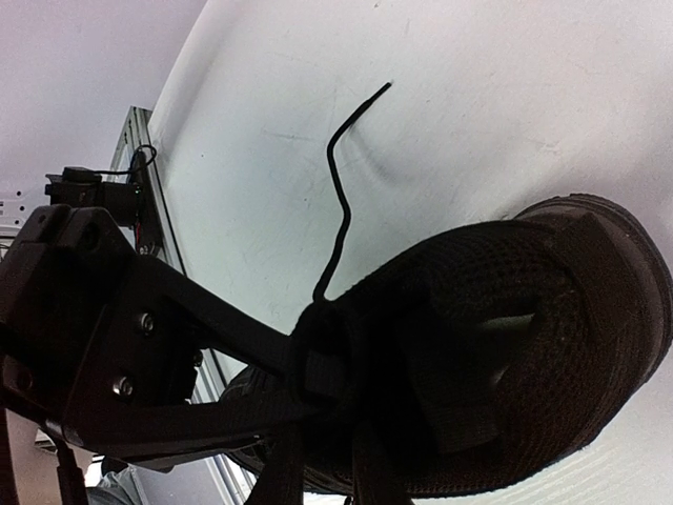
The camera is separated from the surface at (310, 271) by 9.9 in.
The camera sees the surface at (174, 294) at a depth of 4.2 in.
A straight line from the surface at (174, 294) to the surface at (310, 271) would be 5.9 in long.
